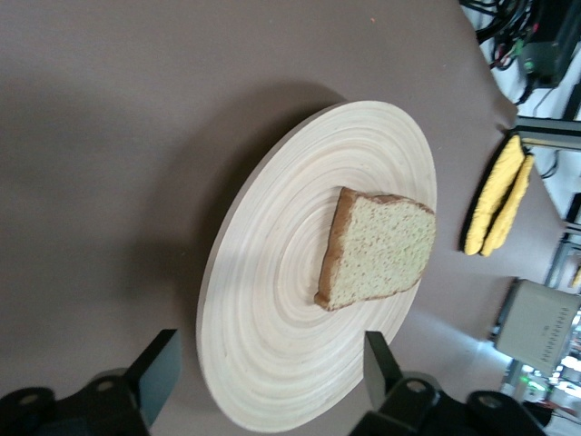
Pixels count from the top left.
Q1. How much more forward travel do the fingers need to be level with the bread at (382, 236)? Roughly is fine.
A1. 186 mm

Q2. What two moves in the plane at right angles to the fingers would put the TCP in line with the bread at (382, 236)? Roughly is fine.
A2. Right 98 mm / up 32 mm

Q3. Along the approach axis only, how far from the fingertips to the plate at (281, 358)? Roughly is fine.
A3. 148 mm

Q4. Are the gripper and the plate at (281, 358) aligned to within 50 mm?
A4. Nope

